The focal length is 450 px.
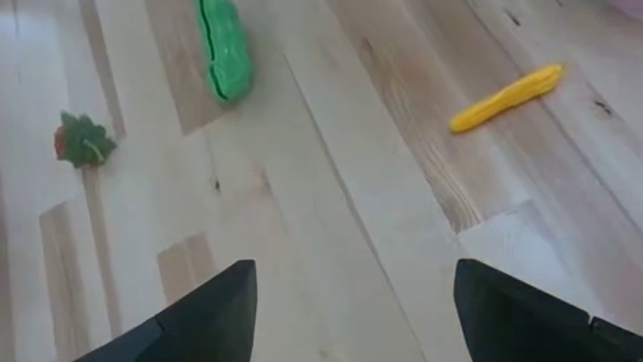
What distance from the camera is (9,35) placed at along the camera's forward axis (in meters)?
0.427

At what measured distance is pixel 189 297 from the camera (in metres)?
0.083

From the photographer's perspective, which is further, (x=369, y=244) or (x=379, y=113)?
(x=379, y=113)

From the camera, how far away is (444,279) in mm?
242

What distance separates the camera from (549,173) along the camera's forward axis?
0.246 metres

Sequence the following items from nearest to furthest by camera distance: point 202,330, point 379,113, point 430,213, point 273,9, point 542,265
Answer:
point 202,330 < point 542,265 < point 430,213 < point 379,113 < point 273,9

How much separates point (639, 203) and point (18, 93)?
466 millimetres

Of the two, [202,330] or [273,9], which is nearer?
[202,330]

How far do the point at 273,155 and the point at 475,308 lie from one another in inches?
8.62

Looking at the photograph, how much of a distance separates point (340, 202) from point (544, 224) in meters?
0.112

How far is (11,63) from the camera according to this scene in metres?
0.411

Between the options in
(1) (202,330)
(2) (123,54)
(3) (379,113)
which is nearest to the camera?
(1) (202,330)

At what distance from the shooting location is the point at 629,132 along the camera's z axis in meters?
0.242

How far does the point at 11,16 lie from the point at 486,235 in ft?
1.554

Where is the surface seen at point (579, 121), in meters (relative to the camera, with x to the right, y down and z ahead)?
(0.142, -0.032, 0.251)

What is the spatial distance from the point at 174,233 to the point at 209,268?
0.123ft

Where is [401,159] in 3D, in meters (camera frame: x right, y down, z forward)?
(0.048, -0.013, 0.273)

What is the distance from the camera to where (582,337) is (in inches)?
2.60

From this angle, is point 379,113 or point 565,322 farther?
point 379,113

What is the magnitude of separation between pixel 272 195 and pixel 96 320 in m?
0.143

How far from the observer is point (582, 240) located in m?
0.230

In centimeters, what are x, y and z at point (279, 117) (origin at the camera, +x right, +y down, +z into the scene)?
(-2.9, -4.2, 30.7)

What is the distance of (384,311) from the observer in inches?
9.61
